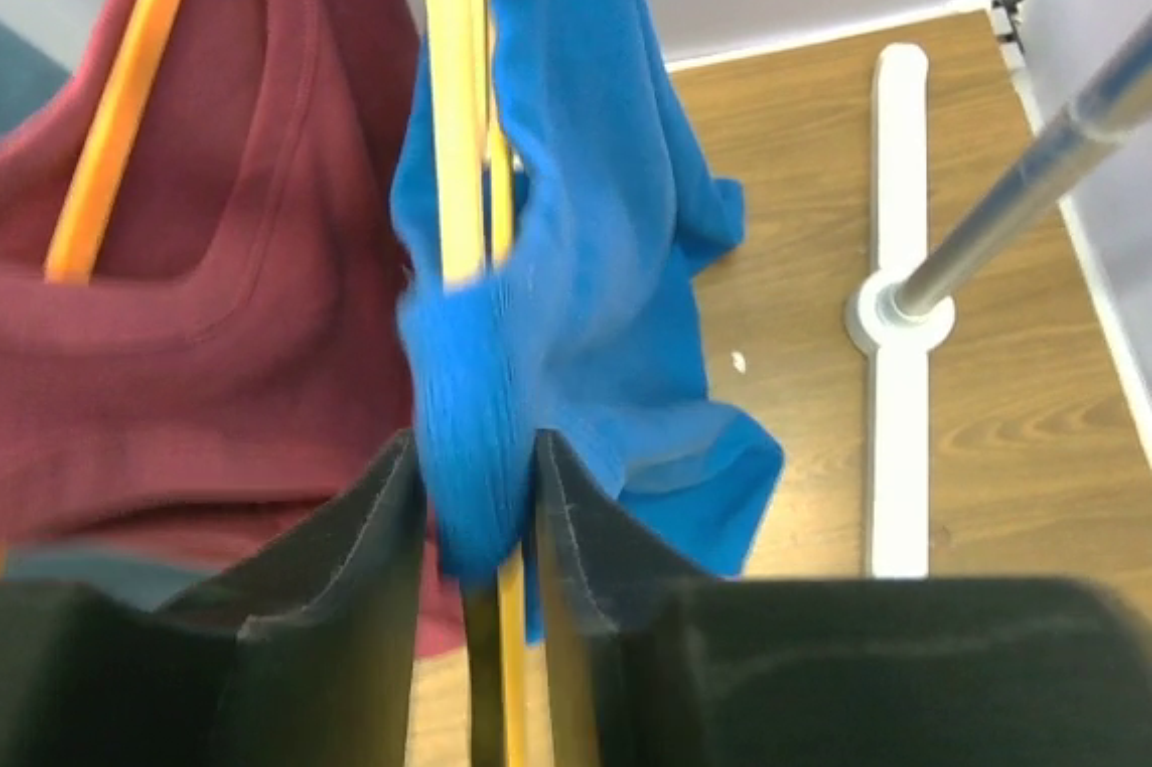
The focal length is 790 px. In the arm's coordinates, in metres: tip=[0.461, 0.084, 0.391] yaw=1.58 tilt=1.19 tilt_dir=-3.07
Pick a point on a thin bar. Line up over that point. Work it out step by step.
Thin bar: pixel (1096, 123)
Where the gripper would land: (480, 448)
Gap right in the picture ≈ 0.186 m
Gap up in the picture ≈ 0.119 m
Picture right, in the arm's axes = (cos(yaw), sin(yaw)) = (cos(1.58), sin(1.58)) = (-0.009, 1.000)
Picture up, in the arm's axes = (-sin(yaw), cos(yaw)) = (-1.000, -0.009)
Move = gap right * picture right + gap up * picture up = 0.186 * (-0.009, 1.000) + 0.119 * (-1.000, -0.009) = (-0.121, 0.185) m
Goal = tip + move = (0.461, 0.084) + (-0.121, 0.185) = (0.340, 0.269) m
Length of the move = sqrt((-0.121)^2 + 0.185^2) = 0.221 m
Lined up already (within 0.02 m)? 0.221 >= 0.02, so no
